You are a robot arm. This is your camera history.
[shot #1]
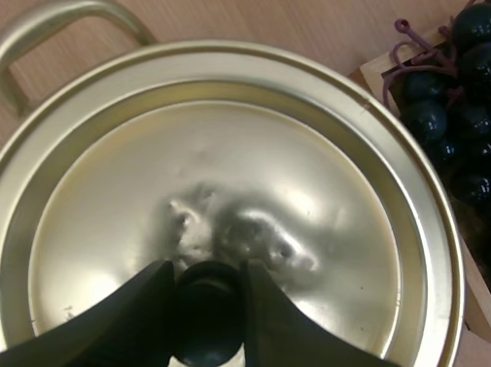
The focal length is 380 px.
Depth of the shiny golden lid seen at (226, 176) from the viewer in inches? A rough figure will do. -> 5 in.
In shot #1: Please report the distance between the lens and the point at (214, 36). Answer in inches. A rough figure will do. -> 8 in.
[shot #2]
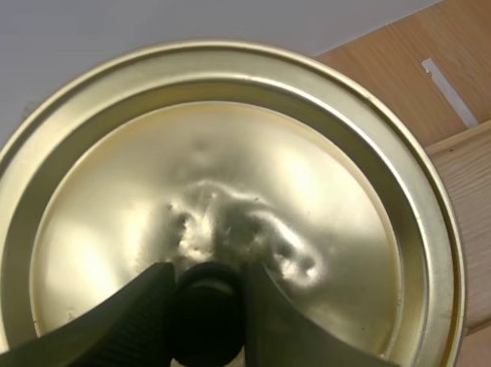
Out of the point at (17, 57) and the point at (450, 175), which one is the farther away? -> The point at (17, 57).
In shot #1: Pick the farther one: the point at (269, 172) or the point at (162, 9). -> The point at (162, 9).
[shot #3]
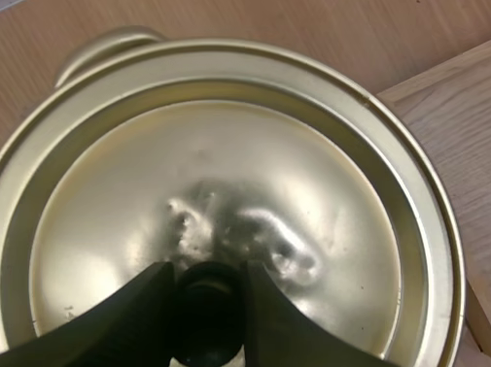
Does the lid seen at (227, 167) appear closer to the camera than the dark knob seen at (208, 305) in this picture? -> No.
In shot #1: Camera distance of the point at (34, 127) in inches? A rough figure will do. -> 5 in.
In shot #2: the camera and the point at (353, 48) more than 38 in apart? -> No.
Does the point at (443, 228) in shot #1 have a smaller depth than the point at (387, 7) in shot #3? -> Yes.
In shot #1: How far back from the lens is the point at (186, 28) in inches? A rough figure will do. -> 8 in.
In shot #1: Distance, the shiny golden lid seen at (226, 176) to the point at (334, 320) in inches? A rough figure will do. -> 3 in.
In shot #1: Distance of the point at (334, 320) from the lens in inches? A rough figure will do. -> 5 in.
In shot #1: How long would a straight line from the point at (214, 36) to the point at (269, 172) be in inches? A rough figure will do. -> 4 in.
